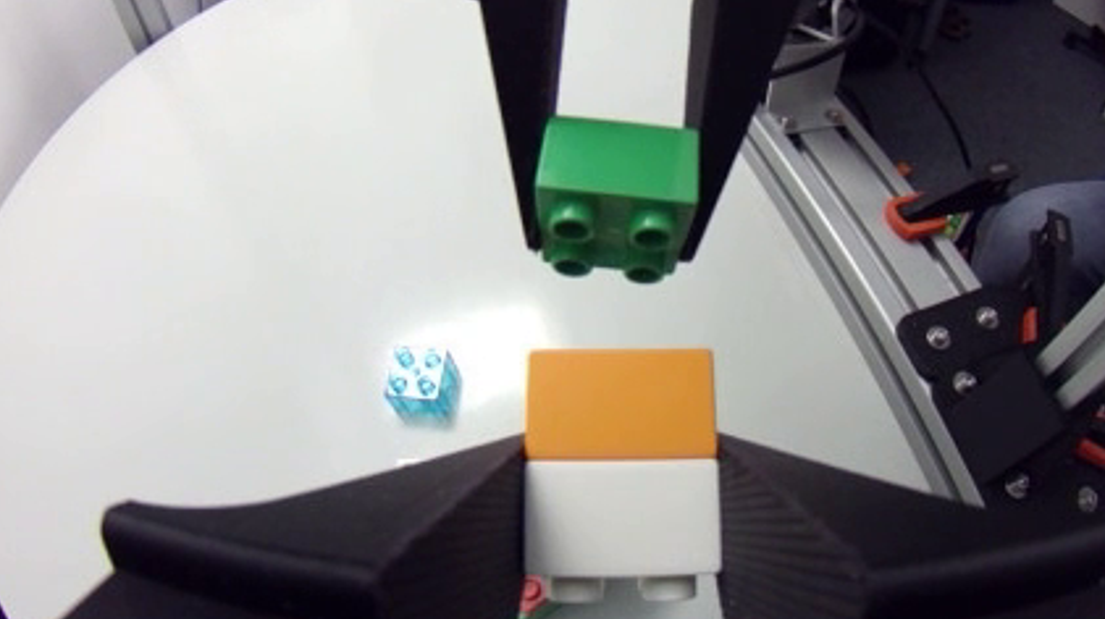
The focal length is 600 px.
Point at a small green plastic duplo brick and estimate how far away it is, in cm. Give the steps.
Position in the image: (615, 192)
Edges: (535, 191), (694, 208)
Apparent size = sqrt((694 - 535)^2 + (208 - 191)^2) = 160 px
Real size: about 3.0 cm
Distance = focal length * real size / apparent size = 600 * 3.0 / 160 = 11.2 cm
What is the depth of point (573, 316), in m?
0.347
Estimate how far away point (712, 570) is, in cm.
8.6
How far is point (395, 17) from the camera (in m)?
0.576
